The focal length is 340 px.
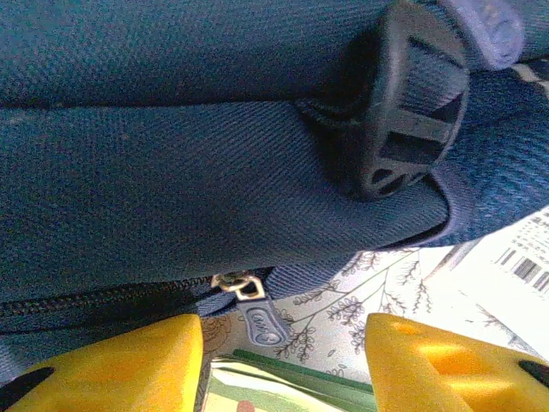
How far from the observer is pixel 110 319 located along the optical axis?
0.080 metres

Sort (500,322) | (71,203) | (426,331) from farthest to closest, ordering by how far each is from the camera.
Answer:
(500,322) → (426,331) → (71,203)

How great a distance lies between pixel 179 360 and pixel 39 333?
0.031 m

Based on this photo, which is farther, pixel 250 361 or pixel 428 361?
pixel 250 361

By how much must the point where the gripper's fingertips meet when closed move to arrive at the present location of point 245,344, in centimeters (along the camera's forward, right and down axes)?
(8.4, -1.9, 3.9)

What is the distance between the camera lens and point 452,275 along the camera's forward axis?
17.7 centimetres

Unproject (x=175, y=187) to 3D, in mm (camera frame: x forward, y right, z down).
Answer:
(58, -18, -3)

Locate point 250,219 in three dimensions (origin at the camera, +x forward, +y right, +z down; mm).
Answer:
(64, -5, 2)

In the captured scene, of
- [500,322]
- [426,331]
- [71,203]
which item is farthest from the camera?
[500,322]

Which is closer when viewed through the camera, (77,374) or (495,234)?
(77,374)

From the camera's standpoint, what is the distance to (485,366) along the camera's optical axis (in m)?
0.064

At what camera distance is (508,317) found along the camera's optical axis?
0.524 feet

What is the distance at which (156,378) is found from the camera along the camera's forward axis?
63mm

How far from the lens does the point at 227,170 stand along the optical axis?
0.061 m

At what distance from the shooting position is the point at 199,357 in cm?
9.2

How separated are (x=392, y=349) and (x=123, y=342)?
2.35 inches

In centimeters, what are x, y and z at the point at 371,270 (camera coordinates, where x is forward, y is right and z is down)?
(18.7, 5.3, 3.6)

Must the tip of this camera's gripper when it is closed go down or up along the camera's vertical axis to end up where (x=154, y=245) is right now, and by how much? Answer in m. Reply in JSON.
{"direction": "up", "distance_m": 0.027}

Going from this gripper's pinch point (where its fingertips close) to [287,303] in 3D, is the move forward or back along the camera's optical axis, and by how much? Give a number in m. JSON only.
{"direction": "forward", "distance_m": 0.091}

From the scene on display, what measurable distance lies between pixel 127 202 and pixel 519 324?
182 millimetres

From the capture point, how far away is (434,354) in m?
0.071

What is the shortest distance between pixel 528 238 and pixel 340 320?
109 millimetres

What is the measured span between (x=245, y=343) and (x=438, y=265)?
113 mm

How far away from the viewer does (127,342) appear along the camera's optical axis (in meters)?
0.074

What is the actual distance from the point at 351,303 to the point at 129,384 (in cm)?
14.0

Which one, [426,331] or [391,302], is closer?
[426,331]

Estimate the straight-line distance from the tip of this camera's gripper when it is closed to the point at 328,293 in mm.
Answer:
95
